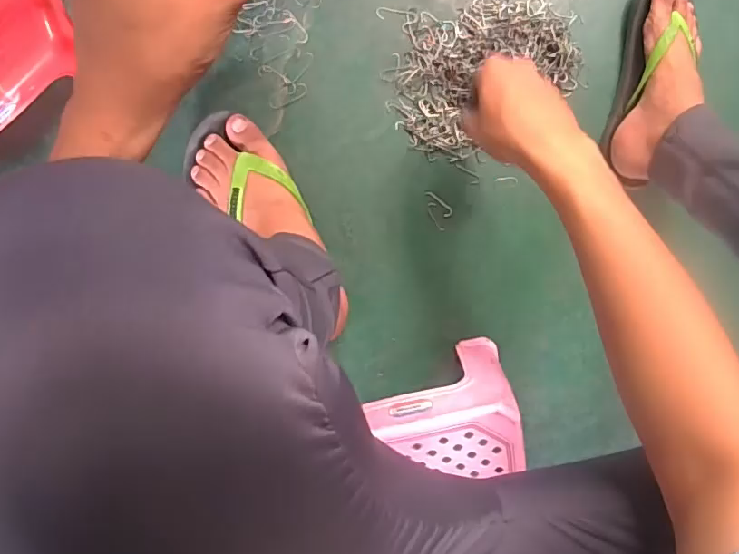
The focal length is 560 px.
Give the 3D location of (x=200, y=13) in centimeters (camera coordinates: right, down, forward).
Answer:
(-6.3, -9.6, 18.3)

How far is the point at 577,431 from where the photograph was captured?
0.717 metres

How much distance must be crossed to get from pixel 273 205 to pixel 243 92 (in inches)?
5.58

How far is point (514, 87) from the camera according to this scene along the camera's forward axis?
1.307 ft

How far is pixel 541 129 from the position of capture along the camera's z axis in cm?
37.5

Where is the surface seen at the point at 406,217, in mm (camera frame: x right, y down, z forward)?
(41, -66, 620)

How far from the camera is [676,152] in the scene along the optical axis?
51.0cm

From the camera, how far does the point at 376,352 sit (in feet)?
2.120

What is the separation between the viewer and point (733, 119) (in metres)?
0.614

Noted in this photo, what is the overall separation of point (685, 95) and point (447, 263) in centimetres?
33.4

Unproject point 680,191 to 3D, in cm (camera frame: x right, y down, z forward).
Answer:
(33.0, -8.4, 52.2)

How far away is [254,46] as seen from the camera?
56.7cm

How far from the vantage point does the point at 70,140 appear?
202mm

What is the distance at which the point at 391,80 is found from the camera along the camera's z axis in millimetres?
587
